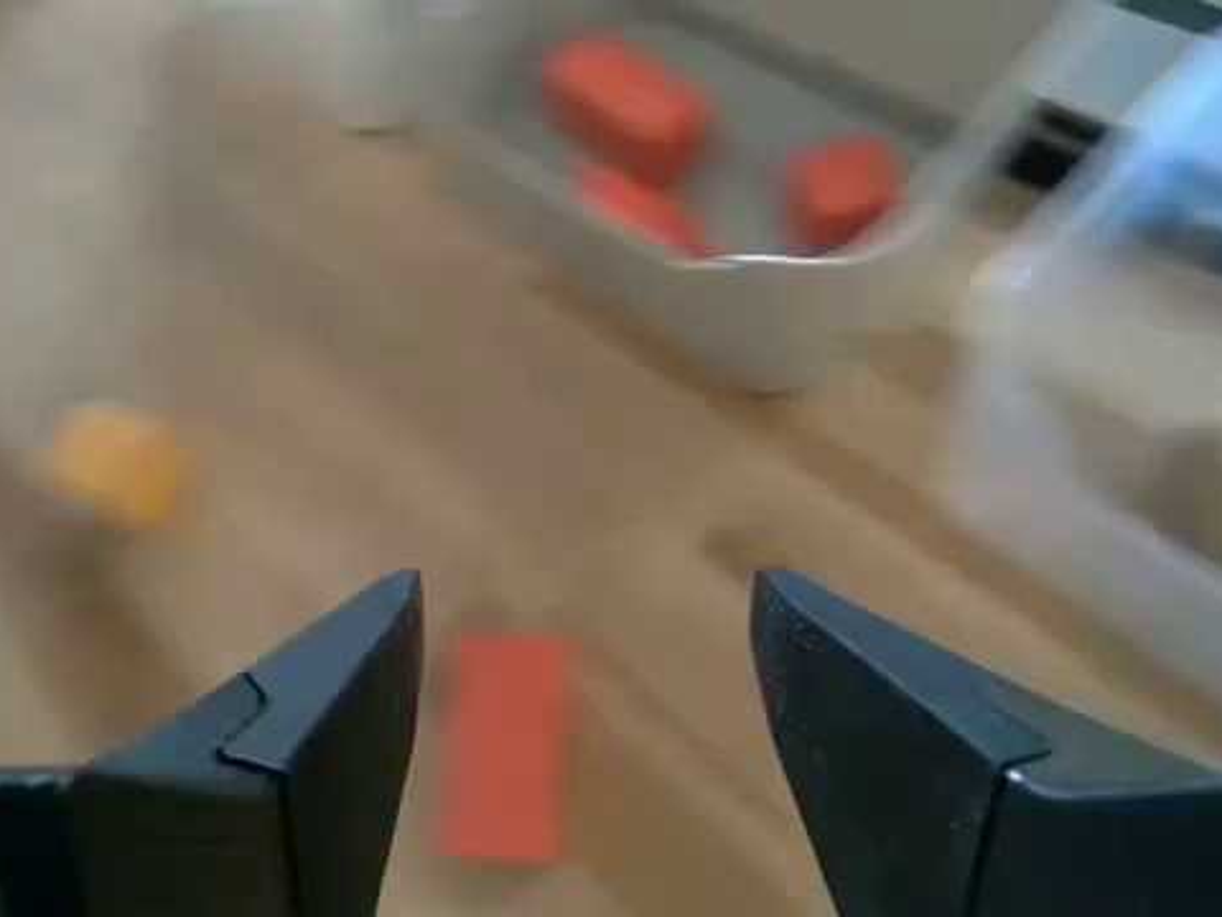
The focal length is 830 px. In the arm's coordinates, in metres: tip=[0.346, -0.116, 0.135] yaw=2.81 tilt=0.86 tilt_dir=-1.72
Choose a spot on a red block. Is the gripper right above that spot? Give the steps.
Red block: pixel (507, 739)
Spot straight below the gripper: (656, 759)
Gap right in the picture ≈ -0.040 m
Gap up in the picture ≈ 0.003 m
Picture right, in the arm's axes = (cos(yaw), sin(yaw)) = (cos(2.81), sin(2.81)) = (-0.946, 0.326)
Picture up, in the arm's axes = (-sin(yaw), cos(yaw)) = (-0.326, -0.946)
Move = gap right × picture right + gap up × picture up = -0.040 × (-0.946, 0.326) + 0.003 × (-0.326, -0.946) = (0.037, -0.016) m
Goal = tip + move = (0.346, -0.116) + (0.037, -0.016) = (0.383, -0.132) m
Distance to move = √(0.037² + (-0.016)²) = 0.040 m
Lined up (within 0.02 m)? 0.040 ≥ 0.02, so no
